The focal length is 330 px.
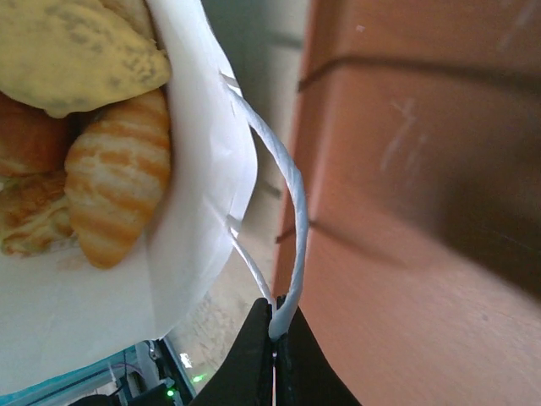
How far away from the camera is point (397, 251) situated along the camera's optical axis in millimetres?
108

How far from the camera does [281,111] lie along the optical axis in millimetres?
146

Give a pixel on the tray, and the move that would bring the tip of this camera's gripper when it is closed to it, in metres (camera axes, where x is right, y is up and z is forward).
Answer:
(423,186), offset (0.043, 0.037, 0.000)

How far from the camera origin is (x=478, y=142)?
81 millimetres

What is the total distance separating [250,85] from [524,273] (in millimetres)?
132

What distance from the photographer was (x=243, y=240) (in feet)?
0.67

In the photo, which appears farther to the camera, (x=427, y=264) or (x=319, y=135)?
(x=319, y=135)

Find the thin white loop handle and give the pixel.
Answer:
(300, 204)

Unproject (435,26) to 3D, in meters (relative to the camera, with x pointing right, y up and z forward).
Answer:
(0.042, 0.045, 0.084)

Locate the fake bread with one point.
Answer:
[76,51]

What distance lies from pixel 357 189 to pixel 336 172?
0.01 metres

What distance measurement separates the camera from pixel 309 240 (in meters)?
0.14

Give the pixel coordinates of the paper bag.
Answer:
[203, 161]

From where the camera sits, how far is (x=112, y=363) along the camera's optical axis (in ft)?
2.43

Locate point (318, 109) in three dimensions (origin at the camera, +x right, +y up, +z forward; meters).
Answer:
(0.018, 0.034, 0.124)

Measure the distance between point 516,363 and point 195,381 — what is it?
0.37m

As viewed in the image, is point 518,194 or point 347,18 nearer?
point 518,194

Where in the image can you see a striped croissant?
[117, 182]

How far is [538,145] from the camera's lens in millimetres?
72

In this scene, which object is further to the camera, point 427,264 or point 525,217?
point 427,264

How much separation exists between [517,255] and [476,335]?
0.03 m

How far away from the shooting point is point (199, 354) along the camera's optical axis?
340 millimetres
